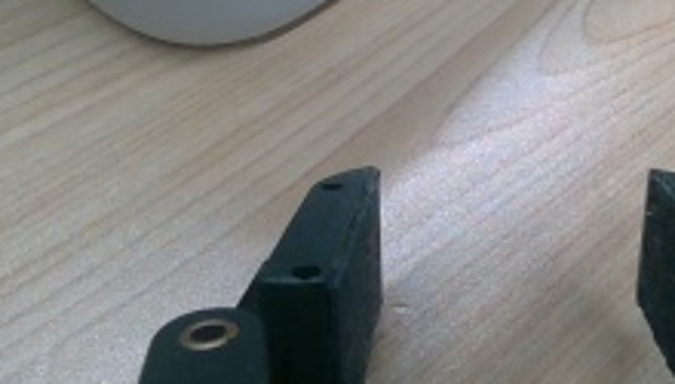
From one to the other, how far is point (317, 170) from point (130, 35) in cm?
5.3

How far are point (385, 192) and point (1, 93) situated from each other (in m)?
0.078

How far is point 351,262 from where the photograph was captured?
0.252 ft

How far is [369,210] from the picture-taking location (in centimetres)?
9.0

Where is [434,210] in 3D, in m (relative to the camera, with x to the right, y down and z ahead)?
(0.018, 0.003, 0.121)

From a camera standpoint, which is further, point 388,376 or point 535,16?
point 535,16

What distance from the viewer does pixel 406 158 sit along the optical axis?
127mm

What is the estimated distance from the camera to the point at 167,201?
126 millimetres

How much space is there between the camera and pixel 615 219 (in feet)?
0.383

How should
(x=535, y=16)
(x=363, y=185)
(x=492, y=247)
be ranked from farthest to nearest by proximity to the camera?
(x=535, y=16), (x=492, y=247), (x=363, y=185)

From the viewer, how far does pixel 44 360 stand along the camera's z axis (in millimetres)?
112

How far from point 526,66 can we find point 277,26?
2.08 inches

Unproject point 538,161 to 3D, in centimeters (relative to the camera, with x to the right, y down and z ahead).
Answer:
(3.9, -0.6, 12.5)

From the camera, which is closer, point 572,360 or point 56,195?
point 572,360

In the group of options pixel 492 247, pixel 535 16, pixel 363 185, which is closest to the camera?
pixel 363 185

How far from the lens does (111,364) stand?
111mm

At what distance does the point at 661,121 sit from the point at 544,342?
0.180 ft

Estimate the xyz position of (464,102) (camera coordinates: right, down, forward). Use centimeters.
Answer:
(2.6, -1.8, 13.3)

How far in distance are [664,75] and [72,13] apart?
127 mm

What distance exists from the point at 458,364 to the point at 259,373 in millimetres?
52

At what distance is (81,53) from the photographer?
0.479 ft

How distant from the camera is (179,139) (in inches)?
5.23
